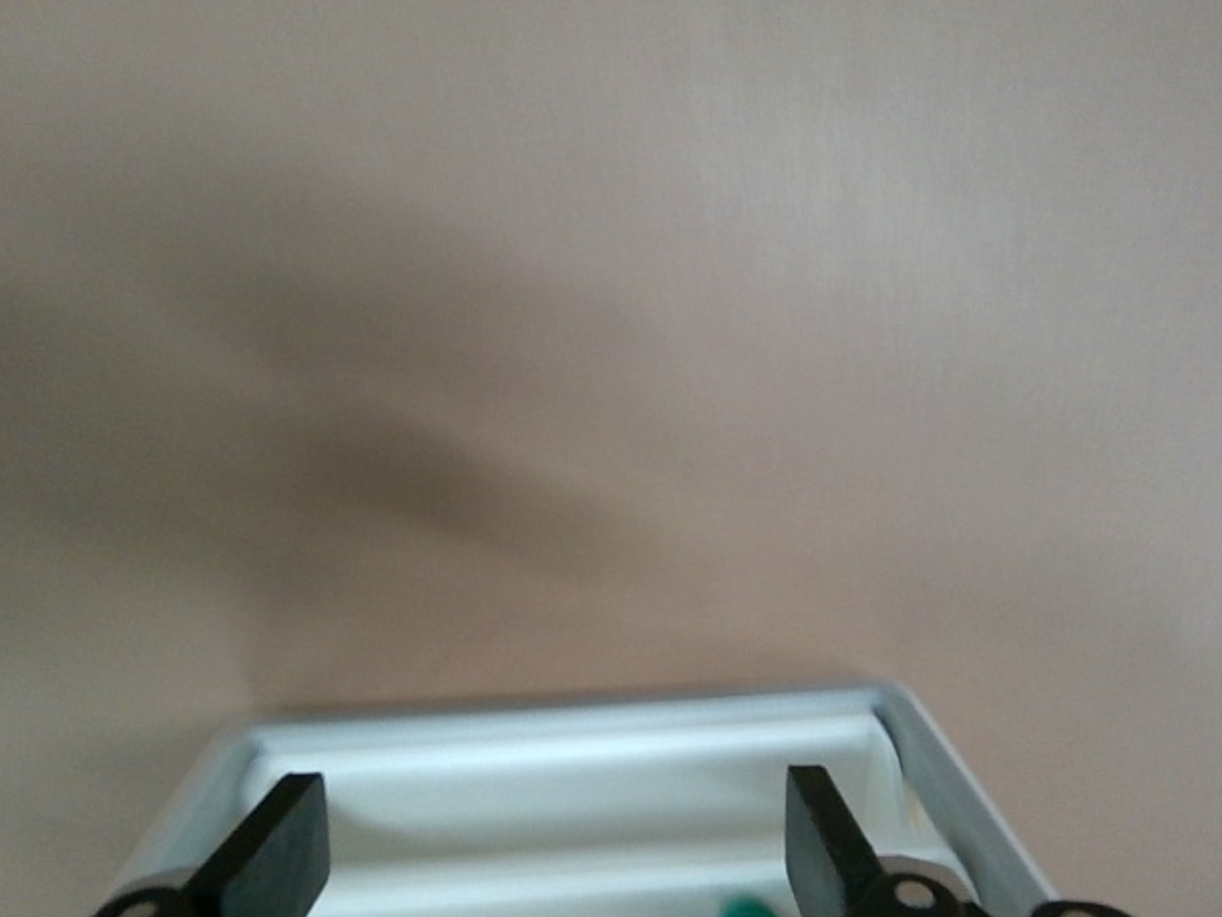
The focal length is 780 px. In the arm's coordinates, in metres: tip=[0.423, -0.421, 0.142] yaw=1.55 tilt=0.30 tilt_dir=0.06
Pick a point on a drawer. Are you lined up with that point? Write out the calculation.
Drawer: at (563, 724)
Going straight down, the gripper lands at: (571, 507)
Offset right in the picture ≈ -0.006 m
Offset up in the picture ≈ -0.087 m
Picture right, in the arm's axes = (cos(yaw), sin(yaw)) = (cos(1.55), sin(1.55)) = (0.021, 1.000)
Picture up, in the arm's axes = (-sin(yaw), cos(yaw)) = (-1.000, 0.021)
Move = offset right × picture right + offset up × picture up = -0.006 × (0.021, 1.000) + (-0.087) × (-1.000, 0.021) = (0.087, -0.008) m
Goal = tip + move = (0.423, -0.421) + (0.087, -0.008) = (0.510, -0.429) m
Length of the move = √(0.087² + (-0.008)²) = 0.087 m
Lined up (within 0.02 m)? 0.087 ≥ 0.02, so no
